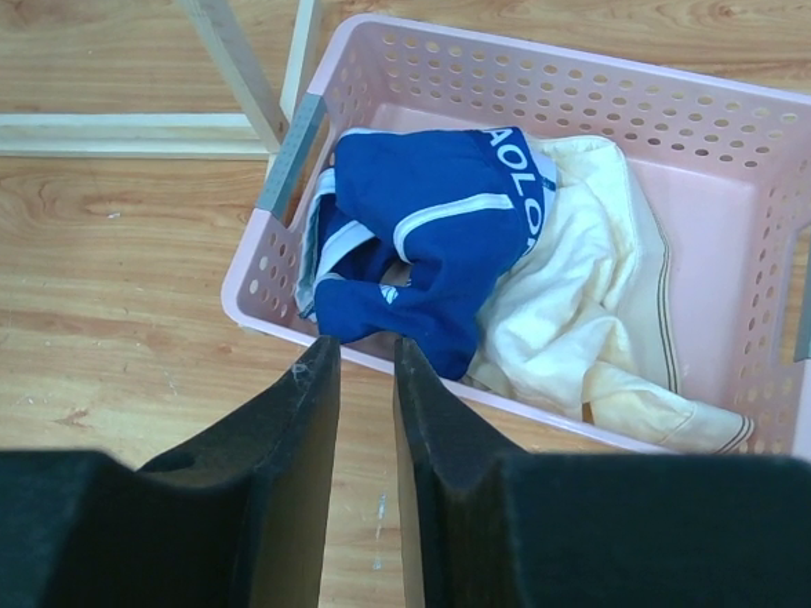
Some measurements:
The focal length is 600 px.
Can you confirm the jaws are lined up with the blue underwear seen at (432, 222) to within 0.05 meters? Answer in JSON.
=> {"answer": false}
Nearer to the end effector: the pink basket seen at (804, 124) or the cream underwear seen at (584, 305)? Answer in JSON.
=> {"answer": "cream underwear"}
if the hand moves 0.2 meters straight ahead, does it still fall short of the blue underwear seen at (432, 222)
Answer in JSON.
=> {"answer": false}
